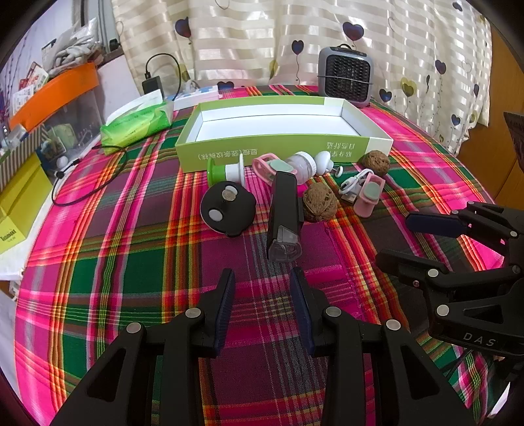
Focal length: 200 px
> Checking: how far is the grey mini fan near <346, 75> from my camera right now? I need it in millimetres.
303 millimetres.
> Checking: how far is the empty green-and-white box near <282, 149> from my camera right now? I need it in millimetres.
190 millimetres.
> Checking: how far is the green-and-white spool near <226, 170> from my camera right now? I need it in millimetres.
163 millimetres.
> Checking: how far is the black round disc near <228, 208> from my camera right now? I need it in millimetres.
146 millimetres.
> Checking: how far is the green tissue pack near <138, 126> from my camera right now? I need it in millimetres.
262 millimetres.
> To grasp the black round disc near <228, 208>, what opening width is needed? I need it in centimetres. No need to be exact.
4 centimetres.
